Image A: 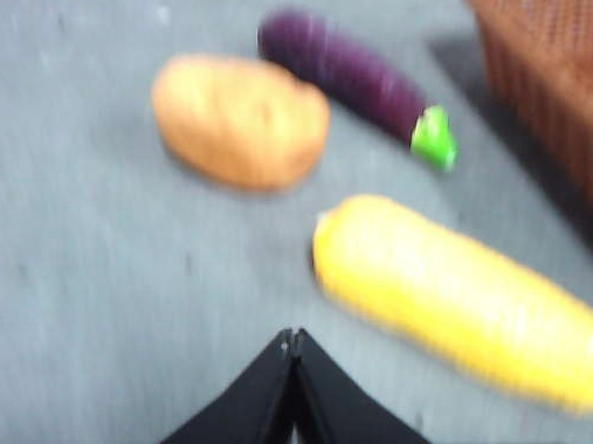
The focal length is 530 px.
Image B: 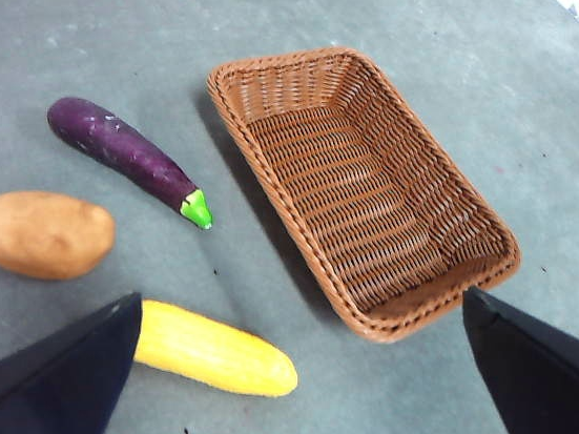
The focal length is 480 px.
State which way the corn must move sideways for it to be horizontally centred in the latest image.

right

